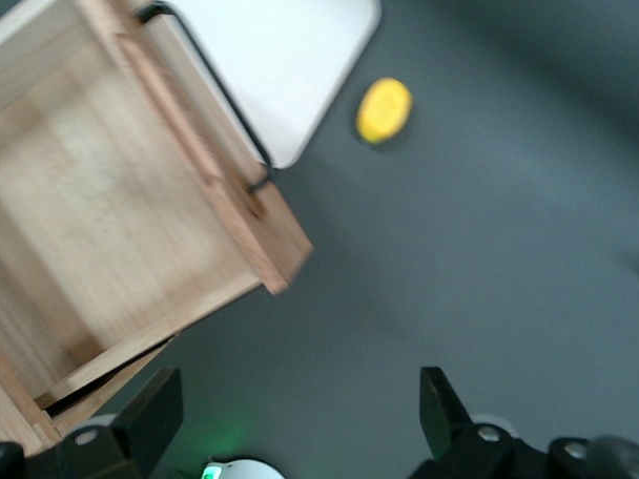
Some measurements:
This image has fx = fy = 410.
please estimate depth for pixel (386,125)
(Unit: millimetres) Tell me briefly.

Somewhere near 524 millimetres.

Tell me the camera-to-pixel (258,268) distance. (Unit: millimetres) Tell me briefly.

About 283 millimetres.

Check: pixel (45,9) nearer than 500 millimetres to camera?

Yes.

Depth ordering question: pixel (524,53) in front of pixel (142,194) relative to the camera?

No.

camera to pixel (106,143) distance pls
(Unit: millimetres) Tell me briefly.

The camera is 367 millimetres from pixel (106,143).

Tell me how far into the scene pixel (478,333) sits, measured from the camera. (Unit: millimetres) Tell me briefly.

610 millimetres, roughly.

